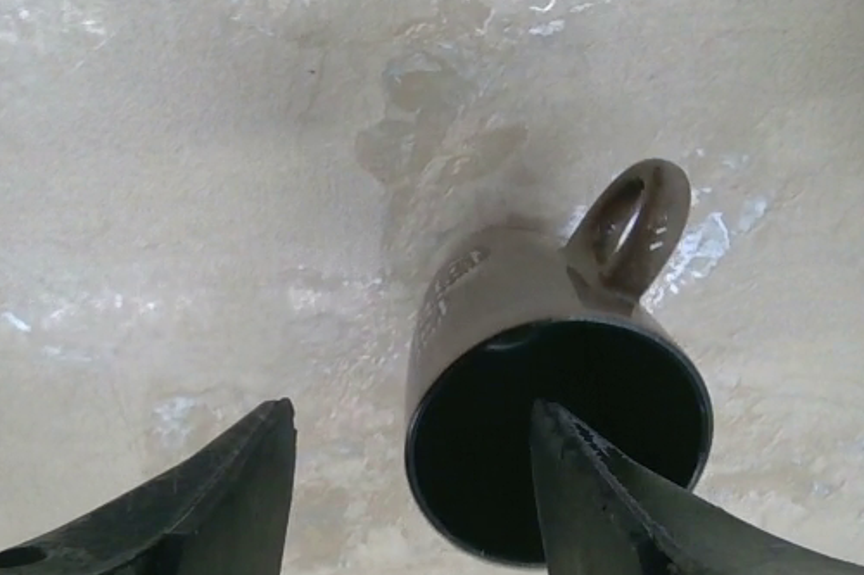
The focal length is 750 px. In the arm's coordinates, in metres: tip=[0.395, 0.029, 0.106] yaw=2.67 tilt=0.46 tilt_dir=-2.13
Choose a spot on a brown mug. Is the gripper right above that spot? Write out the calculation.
Brown mug: pixel (534, 323)
Spot straight below the gripper: (406, 432)
Gap right in the picture ≈ 0.024 m
Gap up in the picture ≈ 0.026 m
Picture right, in the arm's axes = (cos(yaw), sin(yaw)) = (cos(2.67), sin(2.67)) = (-0.891, 0.454)
Picture up, in the arm's axes = (-sin(yaw), cos(yaw)) = (-0.454, -0.891)
Move = gap right × picture right + gap up × picture up = 0.024 × (-0.891, 0.454) + 0.026 × (-0.454, -0.891) = (-0.033, -0.012) m
New position = tip + move = (0.395, 0.029) + (-0.033, -0.012) = (0.362, 0.017) m
Distance to move = √((-0.033)² + (-0.012)²) = 0.035 m
Lined up (within 0.02 m)? 0.035 ≥ 0.02, so no
